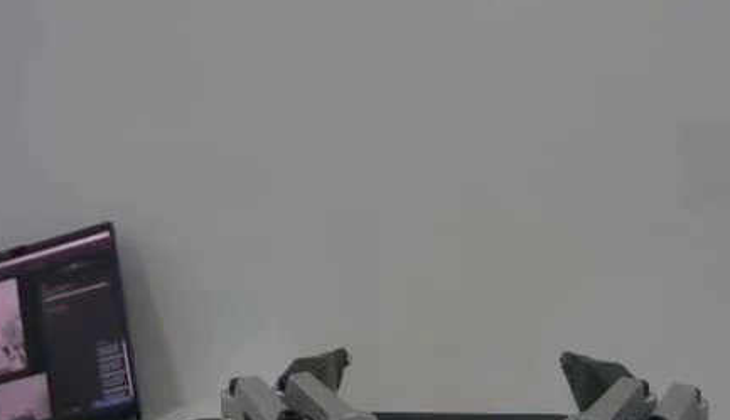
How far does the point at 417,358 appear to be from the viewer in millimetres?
657

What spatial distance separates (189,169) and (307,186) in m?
0.15

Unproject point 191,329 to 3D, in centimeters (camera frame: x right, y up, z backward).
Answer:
(-21.6, -15.1, -72.6)

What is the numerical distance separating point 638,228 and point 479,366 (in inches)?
9.56

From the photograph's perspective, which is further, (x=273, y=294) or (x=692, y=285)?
(x=273, y=294)

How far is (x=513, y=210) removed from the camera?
0.63 m

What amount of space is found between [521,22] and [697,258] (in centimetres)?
33.3

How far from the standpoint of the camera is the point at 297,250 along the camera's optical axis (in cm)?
69.0

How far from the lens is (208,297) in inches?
28.35

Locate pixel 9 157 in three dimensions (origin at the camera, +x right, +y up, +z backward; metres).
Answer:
(-0.459, 0.067, -0.785)

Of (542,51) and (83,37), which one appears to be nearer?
(542,51)

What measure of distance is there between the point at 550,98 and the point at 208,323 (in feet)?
1.63

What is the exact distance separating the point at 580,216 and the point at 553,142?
9.0cm

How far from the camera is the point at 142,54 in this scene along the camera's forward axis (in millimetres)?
736

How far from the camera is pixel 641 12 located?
590 millimetres

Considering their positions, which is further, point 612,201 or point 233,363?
point 233,363

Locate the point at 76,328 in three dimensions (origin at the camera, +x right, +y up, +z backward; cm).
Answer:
(-34.8, -14.5, -71.9)

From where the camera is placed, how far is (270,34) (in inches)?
27.38

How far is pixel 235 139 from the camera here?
0.71 metres

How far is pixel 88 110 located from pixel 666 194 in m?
0.71

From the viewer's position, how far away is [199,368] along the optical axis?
724 mm
